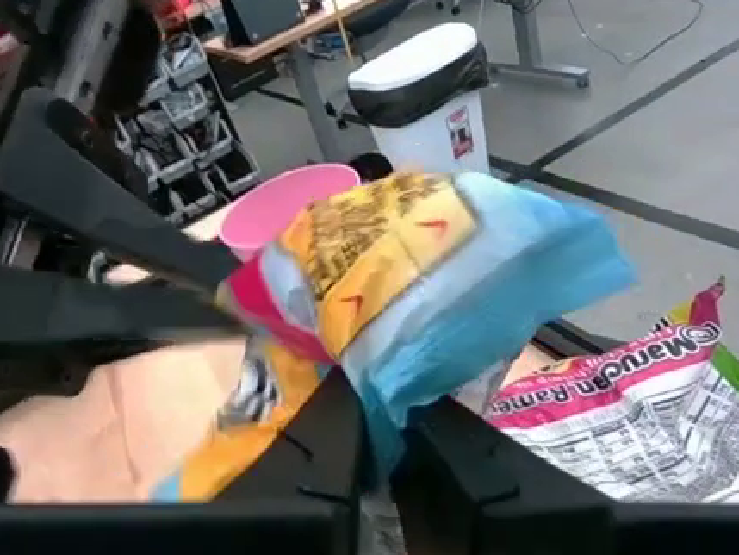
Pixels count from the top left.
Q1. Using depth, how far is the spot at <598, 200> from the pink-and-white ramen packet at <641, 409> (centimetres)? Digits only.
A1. 190.6

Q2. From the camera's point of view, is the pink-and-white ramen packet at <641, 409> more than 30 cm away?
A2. no

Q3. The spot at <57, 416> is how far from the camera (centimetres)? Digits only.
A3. 51.0

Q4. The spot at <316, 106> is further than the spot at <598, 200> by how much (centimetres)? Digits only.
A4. 51.7

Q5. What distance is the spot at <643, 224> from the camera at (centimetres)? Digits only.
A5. 181.6

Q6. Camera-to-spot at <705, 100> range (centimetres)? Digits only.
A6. 227.8

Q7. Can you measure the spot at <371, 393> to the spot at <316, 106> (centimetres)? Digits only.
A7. 254.5

